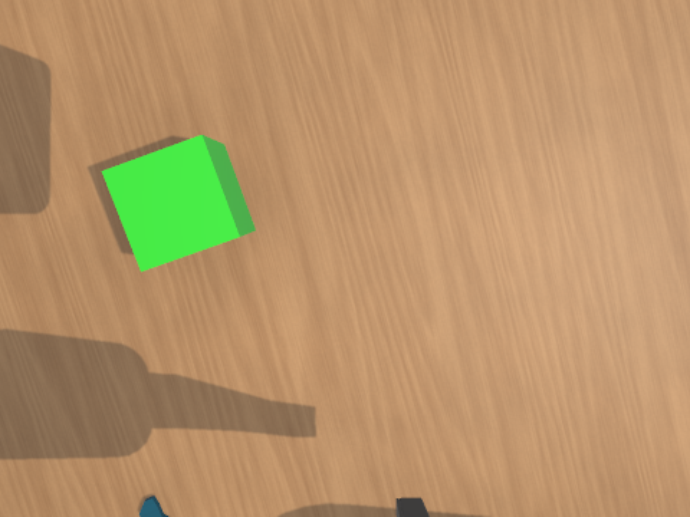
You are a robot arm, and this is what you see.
point column 387, row 345 vs the cube at column 178, row 201 closest: The cube at column 178, row 201
camera range to point column 38, row 200: 157 mm
point column 482, row 295 to the cube at column 178, row 201 dist: 86 mm
distance from camera to point column 680, row 371: 163 mm
greater camera distance (point column 151, row 168, point column 482, row 295): Point column 482, row 295
estimated depth of point column 407, row 25: 152 mm
